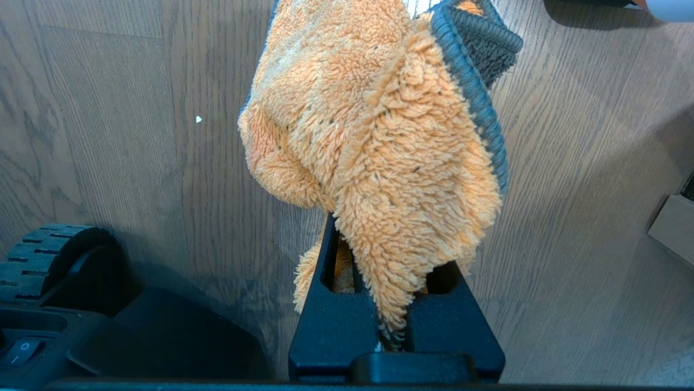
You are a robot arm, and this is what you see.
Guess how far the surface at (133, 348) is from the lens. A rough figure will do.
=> 32 cm
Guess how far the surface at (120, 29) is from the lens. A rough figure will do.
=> 36 cm
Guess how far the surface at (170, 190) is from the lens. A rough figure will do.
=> 44 cm
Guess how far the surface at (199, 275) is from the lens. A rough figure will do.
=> 49 cm
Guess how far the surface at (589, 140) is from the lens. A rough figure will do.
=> 41 cm
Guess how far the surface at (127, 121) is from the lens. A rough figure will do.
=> 40 cm
